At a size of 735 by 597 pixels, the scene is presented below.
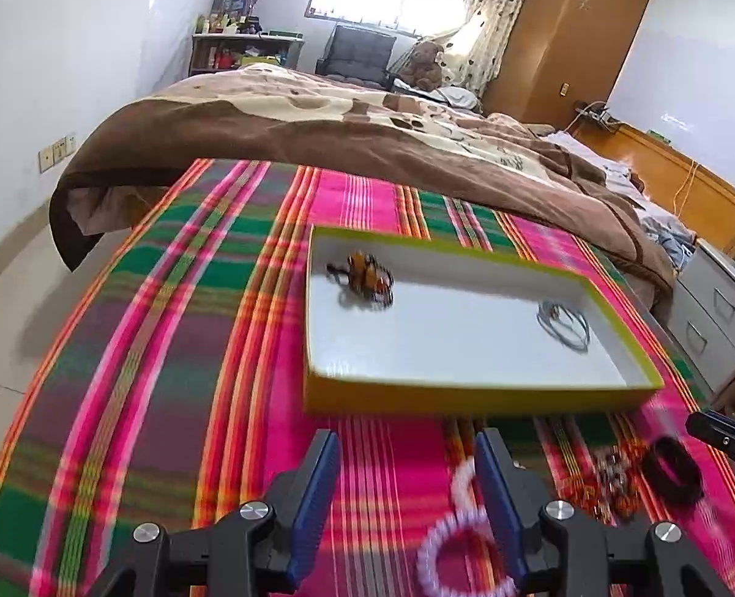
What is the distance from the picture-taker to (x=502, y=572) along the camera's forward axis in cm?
13.6

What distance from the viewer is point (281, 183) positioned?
416 mm

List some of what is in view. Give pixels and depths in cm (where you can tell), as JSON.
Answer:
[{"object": "black band", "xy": [669, 470]}, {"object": "yellow-green tray", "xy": [475, 398], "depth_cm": 19.5}, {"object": "white coil bracelet", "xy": [466, 486]}, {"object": "amber bead bracelet", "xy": [368, 279]}, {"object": "brown blanket", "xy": [353, 144], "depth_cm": 79.8}]

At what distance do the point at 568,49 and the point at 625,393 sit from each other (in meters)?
2.470

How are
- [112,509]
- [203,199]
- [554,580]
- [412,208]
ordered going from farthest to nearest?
[412,208]
[203,199]
[112,509]
[554,580]

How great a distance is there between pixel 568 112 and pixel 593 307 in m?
2.314

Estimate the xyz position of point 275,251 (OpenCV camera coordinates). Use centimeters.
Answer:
(-7.7, -4.0, 30.6)

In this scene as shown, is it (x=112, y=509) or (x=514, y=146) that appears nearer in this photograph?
(x=112, y=509)

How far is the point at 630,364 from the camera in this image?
0.895 feet

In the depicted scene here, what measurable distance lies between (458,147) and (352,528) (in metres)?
1.089

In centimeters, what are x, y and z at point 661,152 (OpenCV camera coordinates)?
(143.7, -80.2, 136.7)

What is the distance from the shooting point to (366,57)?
93.83 inches

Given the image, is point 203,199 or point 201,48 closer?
point 203,199

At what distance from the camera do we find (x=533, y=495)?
0.074 m

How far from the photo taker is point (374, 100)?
135.0 cm

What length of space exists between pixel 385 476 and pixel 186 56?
2838 millimetres

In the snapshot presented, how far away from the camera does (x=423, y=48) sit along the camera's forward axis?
7.653ft

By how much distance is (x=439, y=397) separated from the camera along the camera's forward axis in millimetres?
190
